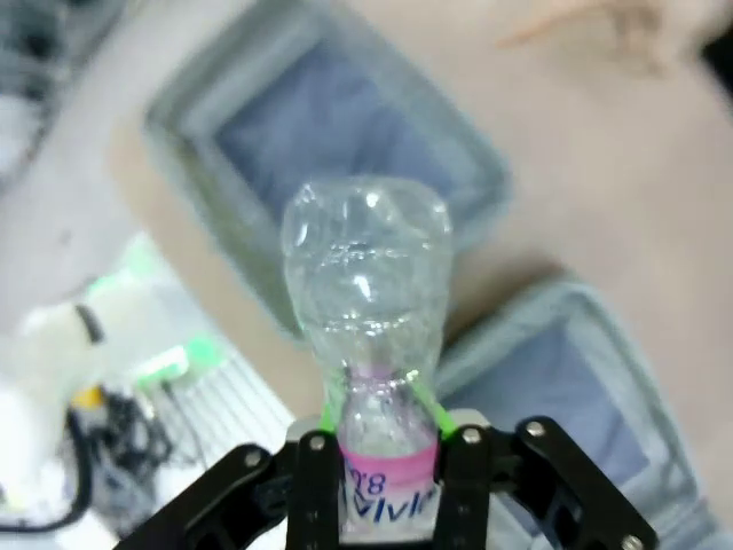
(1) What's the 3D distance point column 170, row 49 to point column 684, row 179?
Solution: about 1681mm
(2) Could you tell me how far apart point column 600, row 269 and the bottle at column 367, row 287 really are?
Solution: about 319mm
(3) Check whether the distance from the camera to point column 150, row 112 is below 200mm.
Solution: no
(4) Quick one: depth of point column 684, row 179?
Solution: about 320mm
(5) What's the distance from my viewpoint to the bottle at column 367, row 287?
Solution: about 121mm
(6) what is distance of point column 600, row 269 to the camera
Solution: about 350mm
